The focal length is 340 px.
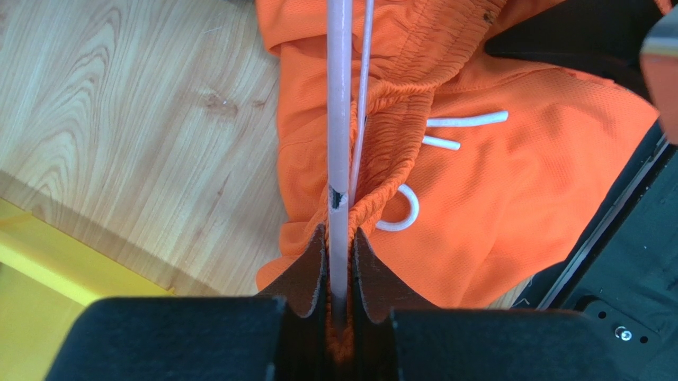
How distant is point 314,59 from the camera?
22.1 cm

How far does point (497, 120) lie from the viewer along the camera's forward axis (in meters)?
0.225

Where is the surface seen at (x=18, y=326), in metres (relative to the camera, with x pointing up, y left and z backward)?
(-0.113, 0.276, -0.289)

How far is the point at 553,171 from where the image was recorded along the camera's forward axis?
0.230m

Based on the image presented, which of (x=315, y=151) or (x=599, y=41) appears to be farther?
(x=315, y=151)

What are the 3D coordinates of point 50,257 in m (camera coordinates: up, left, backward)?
(-0.043, 0.198, -0.229)

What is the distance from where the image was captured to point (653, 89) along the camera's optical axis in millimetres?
138

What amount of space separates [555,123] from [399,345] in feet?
0.787

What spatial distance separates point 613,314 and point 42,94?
0.481 meters

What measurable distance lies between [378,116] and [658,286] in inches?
10.47

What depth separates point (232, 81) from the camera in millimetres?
259

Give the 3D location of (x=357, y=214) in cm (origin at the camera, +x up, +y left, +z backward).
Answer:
(-1.0, -0.7, -17.4)

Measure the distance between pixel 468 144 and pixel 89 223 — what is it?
30.0cm

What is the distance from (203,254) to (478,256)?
21.3 centimetres

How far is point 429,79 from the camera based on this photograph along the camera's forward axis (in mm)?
215

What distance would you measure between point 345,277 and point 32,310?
33.5 centimetres

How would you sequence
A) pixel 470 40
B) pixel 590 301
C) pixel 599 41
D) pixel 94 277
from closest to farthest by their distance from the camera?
pixel 599 41
pixel 470 40
pixel 94 277
pixel 590 301

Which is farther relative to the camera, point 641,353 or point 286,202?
point 641,353

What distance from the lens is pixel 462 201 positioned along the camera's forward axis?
232mm

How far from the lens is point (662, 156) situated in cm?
26.3

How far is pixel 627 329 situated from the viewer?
273 mm

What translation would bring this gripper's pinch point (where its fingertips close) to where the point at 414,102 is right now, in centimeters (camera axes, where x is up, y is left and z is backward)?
(7.6, -4.5, -6.7)

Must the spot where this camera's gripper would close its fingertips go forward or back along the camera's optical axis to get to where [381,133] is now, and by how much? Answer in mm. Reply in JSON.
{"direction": "forward", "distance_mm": 63}

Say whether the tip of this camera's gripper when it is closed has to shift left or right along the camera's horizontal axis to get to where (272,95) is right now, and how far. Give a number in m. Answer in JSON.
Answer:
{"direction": "left", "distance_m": 0.053}

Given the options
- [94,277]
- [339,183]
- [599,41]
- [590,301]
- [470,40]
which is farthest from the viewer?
[590,301]

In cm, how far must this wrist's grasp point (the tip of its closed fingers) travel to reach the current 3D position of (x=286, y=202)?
9.9

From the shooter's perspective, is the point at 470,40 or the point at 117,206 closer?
the point at 470,40
